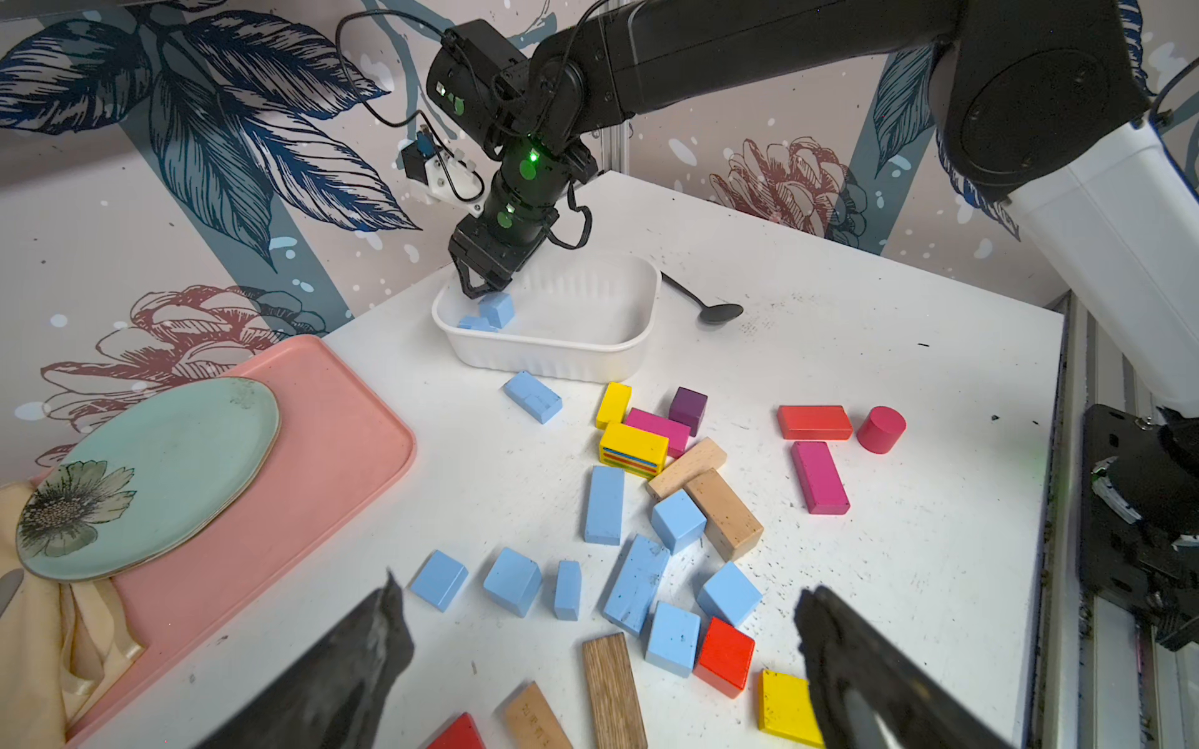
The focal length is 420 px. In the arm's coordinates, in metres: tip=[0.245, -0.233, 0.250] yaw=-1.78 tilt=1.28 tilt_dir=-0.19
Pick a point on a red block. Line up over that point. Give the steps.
Red block: pixel (722, 666)
Going straight down, the gripper lands: below the picture
Gap right in the picture ≈ 0.068 m
Gap up in the picture ≈ 0.036 m
Picture right, in the arm's axes = (cos(yaw), sin(yaw)) = (cos(-1.78), sin(-1.78)) = (-0.208, -0.978)
Picture up, in the arm's axes = (-sin(yaw), cos(yaw)) = (0.978, -0.208)
Move = gap right × picture right + gap up × picture up = 0.068 × (-0.208, -0.978) + 0.036 × (0.978, -0.208) = (0.021, -0.074) m
Target = tip + move = (0.245, -0.233) + (0.021, -0.074) = (0.266, -0.307) m
Length of the move = √(0.021² + (-0.074)²) = 0.077 m
Already lined up (within 0.02 m)? 0.077 ≥ 0.02, so no
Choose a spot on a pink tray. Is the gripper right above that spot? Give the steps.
Pink tray: pixel (343, 450)
Going straight down, the gripper lands: below the picture
Gap right in the picture ≈ -0.261 m
Gap up in the picture ≈ 0.211 m
Picture right, in the arm's axes = (cos(yaw), sin(yaw)) = (cos(-1.78), sin(-1.78)) = (-0.208, -0.978)
Picture up, in the arm's axes = (-sin(yaw), cos(yaw)) = (0.978, -0.208)
Move = gap right × picture right + gap up × picture up = -0.261 × (-0.208, -0.978) + 0.211 × (0.978, -0.208) = (0.261, 0.211) m
Target = tip + move = (0.245, -0.233) + (0.261, 0.211) = (0.506, -0.022) m
Length of the move = √(0.261² + 0.211²) = 0.336 m
Lined up (within 0.02 m)? 0.336 ≥ 0.02, so no
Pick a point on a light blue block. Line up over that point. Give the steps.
Light blue block: pixel (626, 610)
Going straight down, the gripper lands: below the picture
Gap right in the picture ≈ 0.009 m
Gap up in the picture ≈ 0.072 m
Picture right, in the arm's axes = (cos(yaw), sin(yaw)) = (cos(-1.78), sin(-1.78)) = (-0.208, -0.978)
Picture up, in the arm's axes = (-sin(yaw), cos(yaw)) = (0.978, -0.208)
Move = gap right × picture right + gap up × picture up = 0.009 × (-0.208, -0.978) + 0.072 × (0.978, -0.208) = (0.069, -0.024) m
Target = tip + move = (0.245, -0.233) + (0.069, -0.024) = (0.314, -0.257) m
Length of the move = √(0.069² + (-0.024)²) = 0.073 m
Already lined up (within 0.02 m)? 0.073 ≥ 0.02, so no
